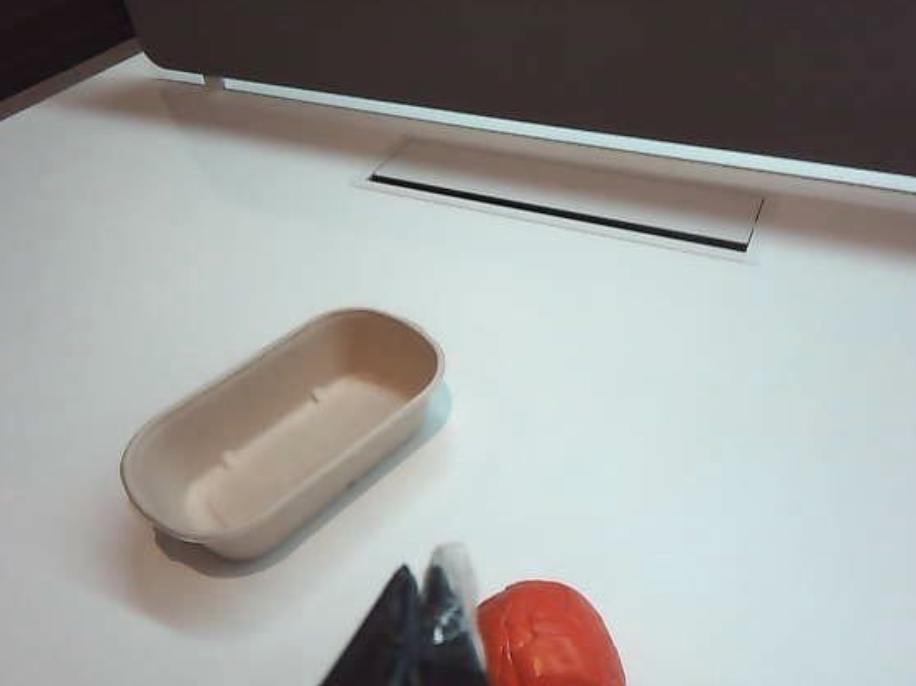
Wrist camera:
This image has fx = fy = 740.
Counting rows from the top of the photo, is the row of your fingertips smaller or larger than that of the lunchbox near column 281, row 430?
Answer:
Larger.
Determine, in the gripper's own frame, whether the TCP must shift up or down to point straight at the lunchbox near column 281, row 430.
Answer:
down
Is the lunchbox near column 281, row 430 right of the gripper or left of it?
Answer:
left
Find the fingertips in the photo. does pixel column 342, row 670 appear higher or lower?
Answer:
Lower.
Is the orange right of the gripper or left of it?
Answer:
right
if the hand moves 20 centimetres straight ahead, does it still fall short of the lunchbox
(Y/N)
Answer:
Y.
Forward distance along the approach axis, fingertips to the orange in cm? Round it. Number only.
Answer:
12
